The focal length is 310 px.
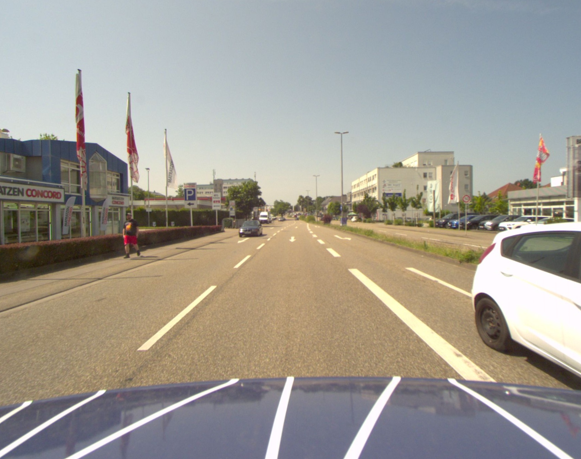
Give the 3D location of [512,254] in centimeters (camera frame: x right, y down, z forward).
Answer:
(245, 28, 347)

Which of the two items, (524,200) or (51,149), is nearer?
(51,149)

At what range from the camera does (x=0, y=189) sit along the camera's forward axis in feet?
51.1

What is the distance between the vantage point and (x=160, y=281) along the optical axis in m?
8.79

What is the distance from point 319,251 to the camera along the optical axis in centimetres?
1470

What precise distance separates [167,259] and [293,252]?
5.50 m

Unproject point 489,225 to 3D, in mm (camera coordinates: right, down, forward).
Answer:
(17955, -413, 28397)

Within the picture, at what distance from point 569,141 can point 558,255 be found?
22.6m

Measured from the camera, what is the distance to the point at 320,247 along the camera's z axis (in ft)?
53.5

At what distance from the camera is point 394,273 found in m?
8.96

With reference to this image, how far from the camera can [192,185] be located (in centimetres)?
2478

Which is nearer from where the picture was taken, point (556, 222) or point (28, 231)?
point (28, 231)

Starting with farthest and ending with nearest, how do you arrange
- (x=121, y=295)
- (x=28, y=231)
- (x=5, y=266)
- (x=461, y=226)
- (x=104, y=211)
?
(x=461, y=226) → (x=104, y=211) → (x=28, y=231) → (x=5, y=266) → (x=121, y=295)

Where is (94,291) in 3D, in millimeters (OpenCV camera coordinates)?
(-4756, 1508, 7685)

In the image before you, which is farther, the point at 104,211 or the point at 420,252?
the point at 104,211

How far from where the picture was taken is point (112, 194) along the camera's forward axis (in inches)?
1044

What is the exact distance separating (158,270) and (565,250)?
1050 centimetres

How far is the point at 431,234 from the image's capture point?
28.2m

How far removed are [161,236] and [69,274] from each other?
8.58 meters

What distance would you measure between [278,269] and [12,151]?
19291mm

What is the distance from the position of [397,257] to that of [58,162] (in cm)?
2121

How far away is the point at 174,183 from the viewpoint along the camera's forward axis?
20035mm

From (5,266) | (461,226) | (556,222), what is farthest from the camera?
(461,226)
